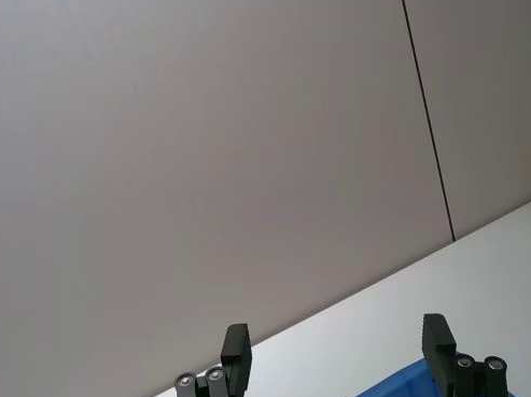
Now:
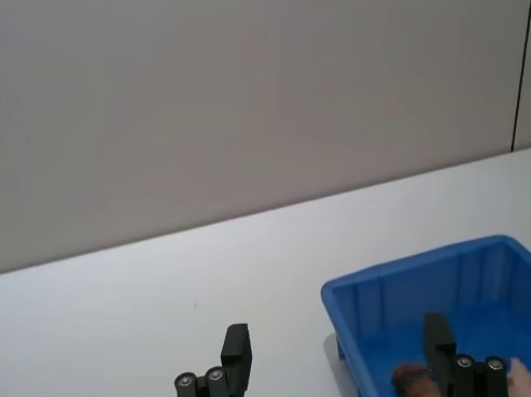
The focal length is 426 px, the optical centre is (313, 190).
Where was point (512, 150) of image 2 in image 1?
[454, 239]
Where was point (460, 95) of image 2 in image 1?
[388, 203]
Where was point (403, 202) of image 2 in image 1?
[357, 320]
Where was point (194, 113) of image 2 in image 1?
[132, 281]
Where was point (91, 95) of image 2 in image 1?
[23, 288]
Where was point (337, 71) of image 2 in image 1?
[265, 210]
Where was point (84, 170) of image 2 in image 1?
[24, 365]
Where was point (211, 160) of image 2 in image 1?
[158, 322]
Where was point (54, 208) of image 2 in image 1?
out of view
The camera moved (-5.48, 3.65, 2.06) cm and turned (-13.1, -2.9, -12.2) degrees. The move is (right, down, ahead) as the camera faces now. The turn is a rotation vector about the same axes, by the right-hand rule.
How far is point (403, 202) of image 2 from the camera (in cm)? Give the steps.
Match in image 1: (357, 320)
Lens distortion: small
With the camera's turn undone = (357, 320) rotated by (13.1, 2.9, 12.2) degrees = (359, 228)
Parallax in x = 359 − 403 = -44 px
Pixels from centre = 359 − 313 = 46 px
Depth = (focal length × move right − pixels from centre × move ahead) ÷ parallax = (426 × (-5.48) − 46 × 2.06) ÷ (-44) = (-2334.48 − 94.76) ÷ (-44) = -2429.24 ÷ (-44) = 55.2 cm
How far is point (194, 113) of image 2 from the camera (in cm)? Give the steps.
Match in image 1: (132, 281)
Lens distortion: small
With the camera's turn undone = (132, 281) rotated by (13.1, 2.9, 12.2) degrees = (154, 146)
Parallax in x = 154 − 194 = -40 px
Pixels from centre = 154 − 313 = -159 px
Depth = (focal length × move right − pixels from centre × move ahead) ÷ parallax = (426 × (-5.48) − (-159) × 2.06) ÷ (-40) = (-2334.48 − (-327.54)) ÷ (-40) = -2006.94 ÷ (-40) = 50.2 cm
